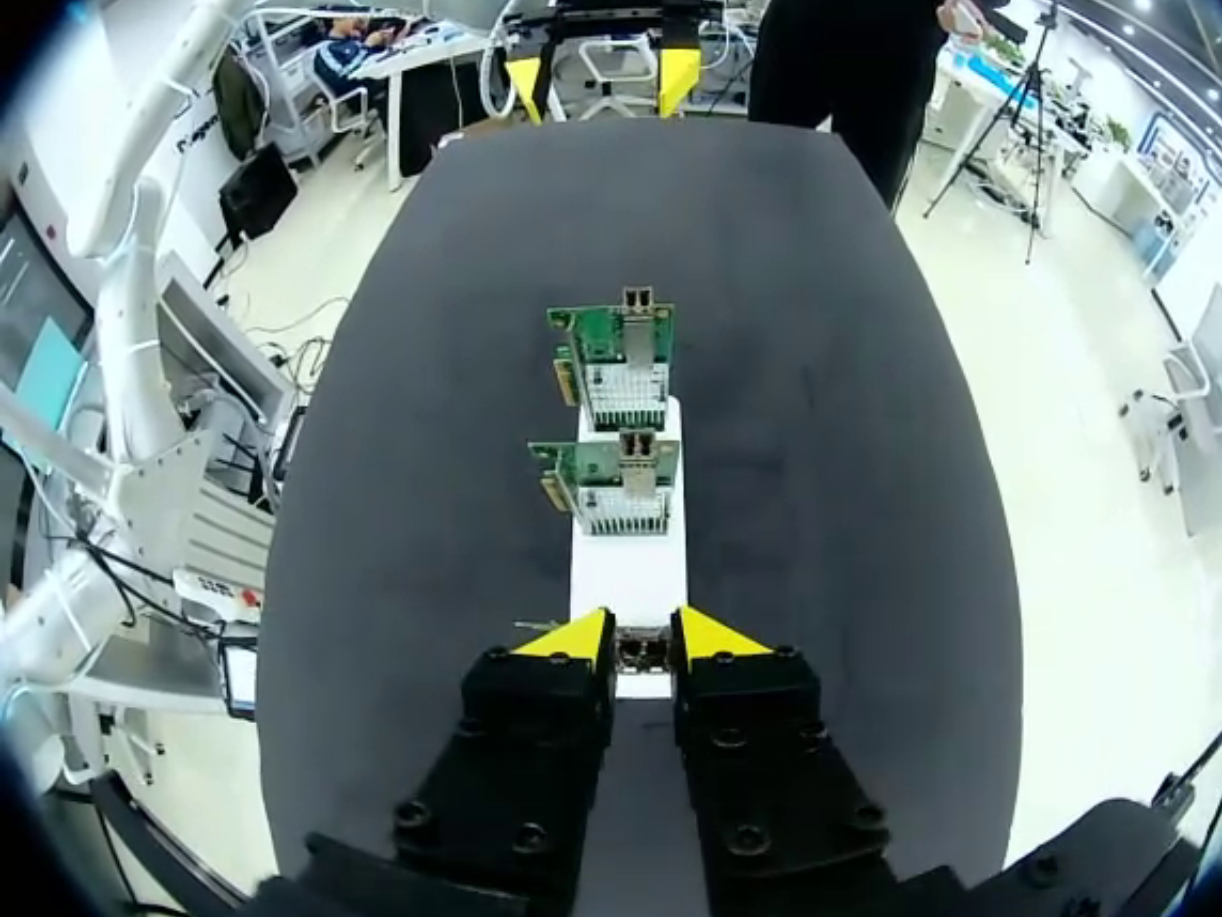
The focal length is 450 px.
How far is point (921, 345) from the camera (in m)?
0.385
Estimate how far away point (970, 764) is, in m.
0.225
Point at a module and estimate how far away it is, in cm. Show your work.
Location: (614, 358)
Edges: (554, 362), (671, 356)
Apparent span = √((671 − 554)² + (362 − 356)²) = 117 px
True span ≈ 6.7 cm
Depth = focal length × true span ÷ apparent span = 450 × 6.7 ÷ 117 = 25.8 cm
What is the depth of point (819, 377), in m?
0.370
